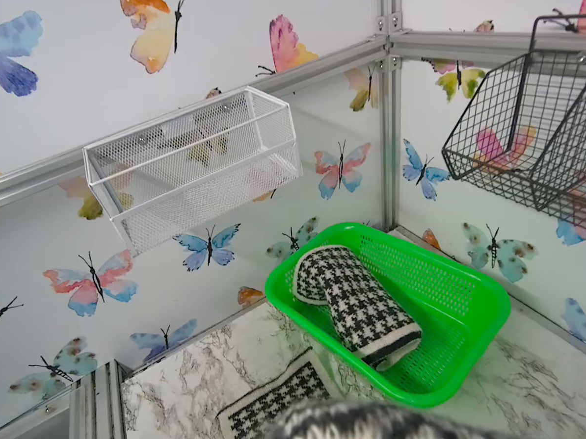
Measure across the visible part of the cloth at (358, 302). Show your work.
Real span ≈ 11.4 cm
Opposite edges: (334, 325), (380, 283)
Span in pixels = √((380 - 334)² + (325 - 283)²) = 62 px
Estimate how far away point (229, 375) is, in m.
0.62
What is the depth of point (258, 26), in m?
0.55
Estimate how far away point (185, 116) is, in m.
0.50
